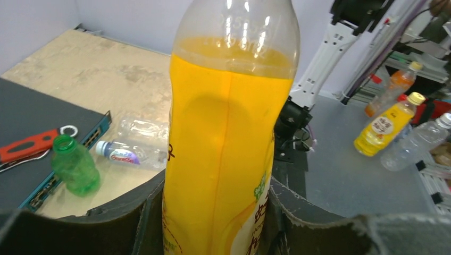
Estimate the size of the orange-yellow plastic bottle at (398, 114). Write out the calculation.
Actual span ≈ 21.9 cm
Edges: (360, 151), (420, 94)
Apparent span = √((420 - 360)² + (151 - 94)²) = 83 px
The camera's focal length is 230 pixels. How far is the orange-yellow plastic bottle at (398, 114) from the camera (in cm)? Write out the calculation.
Distance = focal length · actual span / apparent span = 230 · 21.9 / 83 = 60.7 cm
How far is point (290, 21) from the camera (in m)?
0.074
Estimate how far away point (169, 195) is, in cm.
8.4
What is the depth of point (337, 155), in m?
0.686
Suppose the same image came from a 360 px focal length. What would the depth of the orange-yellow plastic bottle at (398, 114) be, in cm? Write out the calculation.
Distance = focal length · actual span / apparent span = 360 · 21.9 / 83 = 95.0 cm
